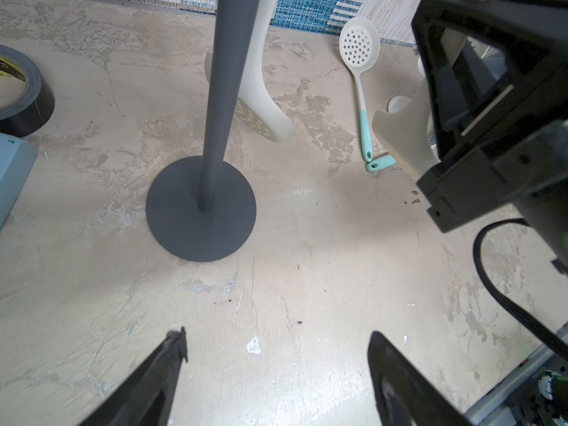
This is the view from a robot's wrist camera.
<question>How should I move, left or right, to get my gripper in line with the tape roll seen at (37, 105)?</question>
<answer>Easy: left.</answer>
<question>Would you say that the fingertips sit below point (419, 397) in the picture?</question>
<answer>No.</answer>
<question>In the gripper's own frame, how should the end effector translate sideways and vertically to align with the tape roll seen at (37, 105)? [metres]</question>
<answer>The sideways and vertical offset from the gripper's axis to the tape roll seen at (37, 105) is 0.267 metres left and 0.062 metres up.</answer>
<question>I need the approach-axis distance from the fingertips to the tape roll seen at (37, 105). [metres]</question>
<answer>The tape roll seen at (37, 105) is 0.224 metres ahead.</answer>
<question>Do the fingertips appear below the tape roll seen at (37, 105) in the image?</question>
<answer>Yes.</answer>
